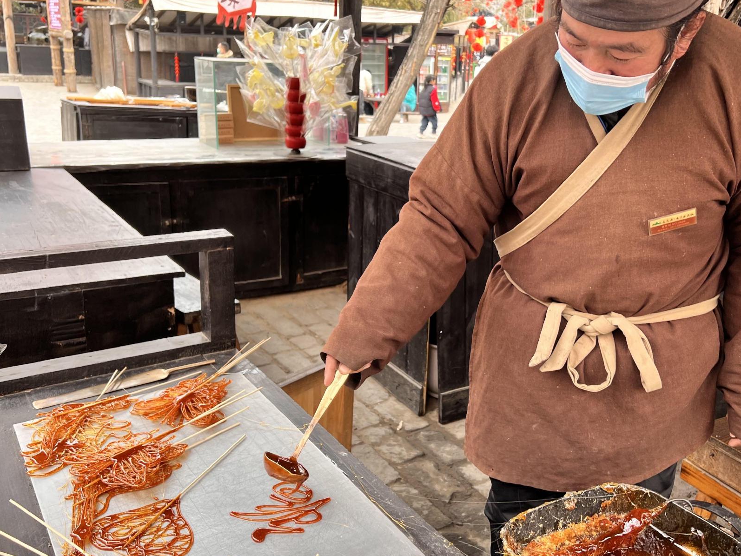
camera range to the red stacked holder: 3.9 m
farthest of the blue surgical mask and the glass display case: the glass display case
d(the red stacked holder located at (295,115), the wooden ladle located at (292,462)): 2.5 m
